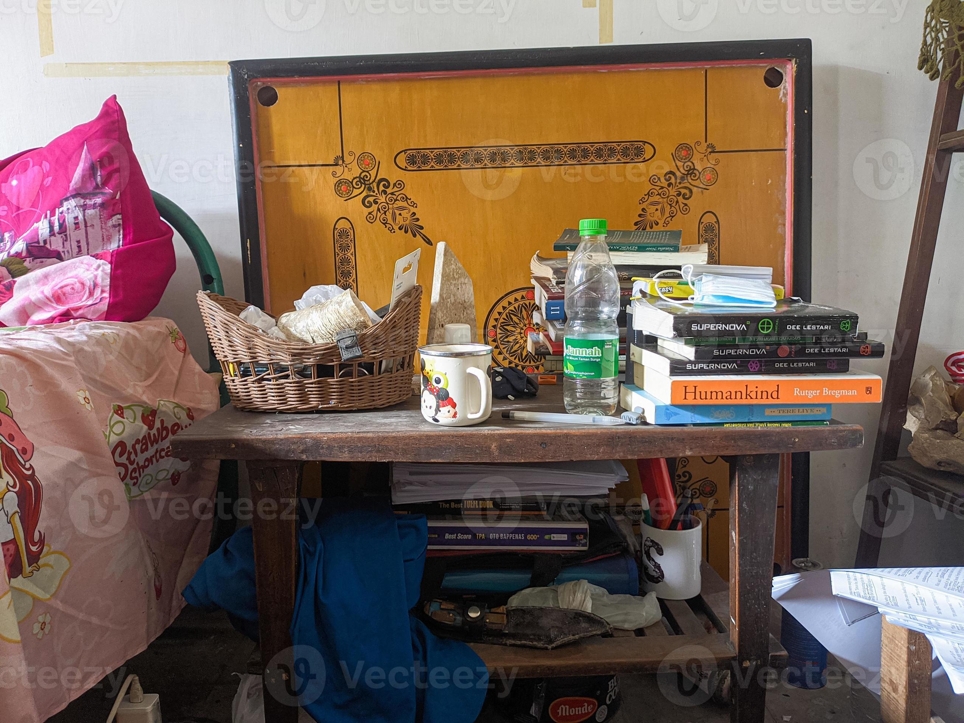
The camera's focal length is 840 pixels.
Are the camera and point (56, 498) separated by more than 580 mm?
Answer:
yes
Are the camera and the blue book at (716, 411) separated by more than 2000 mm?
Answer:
no
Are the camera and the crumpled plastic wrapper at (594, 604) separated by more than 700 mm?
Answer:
yes
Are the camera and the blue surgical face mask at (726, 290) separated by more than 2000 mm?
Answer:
no
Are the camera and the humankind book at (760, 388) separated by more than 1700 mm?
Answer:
no
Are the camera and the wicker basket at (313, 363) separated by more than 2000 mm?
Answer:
no
